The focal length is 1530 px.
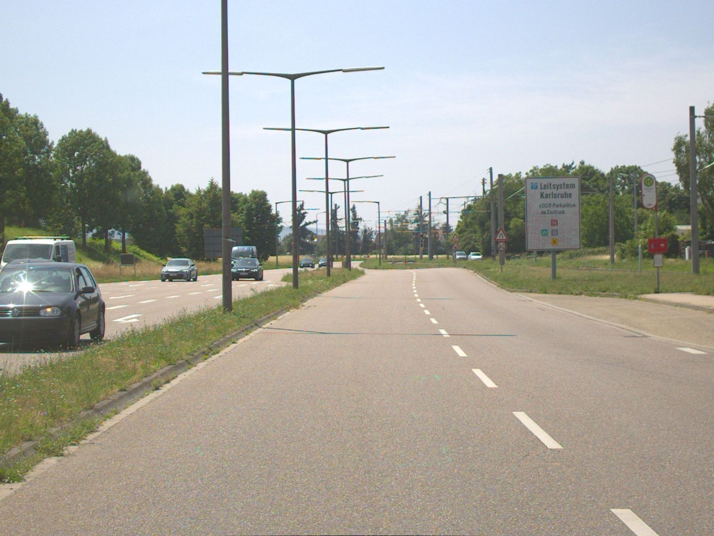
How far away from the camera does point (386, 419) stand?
14.6 m

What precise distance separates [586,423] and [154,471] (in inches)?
189

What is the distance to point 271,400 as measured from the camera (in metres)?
16.4

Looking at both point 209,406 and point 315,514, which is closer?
point 315,514

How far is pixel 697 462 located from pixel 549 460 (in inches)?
44.1

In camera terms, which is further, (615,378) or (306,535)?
(615,378)

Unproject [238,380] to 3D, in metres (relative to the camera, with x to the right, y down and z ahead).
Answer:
(-1.47, 1.39, 19.02)

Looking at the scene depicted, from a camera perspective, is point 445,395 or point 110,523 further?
point 445,395

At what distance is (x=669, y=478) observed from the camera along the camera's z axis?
423 inches

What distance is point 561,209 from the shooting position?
6717cm

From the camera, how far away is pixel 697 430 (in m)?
13.8

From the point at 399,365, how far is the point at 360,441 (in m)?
9.24

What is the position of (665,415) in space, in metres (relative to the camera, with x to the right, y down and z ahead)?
(3.03, 1.44, 15.05)

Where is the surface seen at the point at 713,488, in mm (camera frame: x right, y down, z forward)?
(2385, 1466, 10239)

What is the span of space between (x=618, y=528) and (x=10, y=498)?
3818 mm

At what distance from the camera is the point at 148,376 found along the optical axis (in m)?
17.8

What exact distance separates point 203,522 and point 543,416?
22.0 feet

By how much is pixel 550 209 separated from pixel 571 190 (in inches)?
50.0

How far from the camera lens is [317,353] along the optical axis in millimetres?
24483

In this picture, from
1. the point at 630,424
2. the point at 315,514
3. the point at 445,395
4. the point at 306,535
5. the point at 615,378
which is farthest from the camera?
the point at 615,378

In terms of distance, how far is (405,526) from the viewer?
8714mm

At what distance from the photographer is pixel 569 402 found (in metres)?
16.6

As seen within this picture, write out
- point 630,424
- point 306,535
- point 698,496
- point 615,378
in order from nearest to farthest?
1. point 306,535
2. point 698,496
3. point 630,424
4. point 615,378
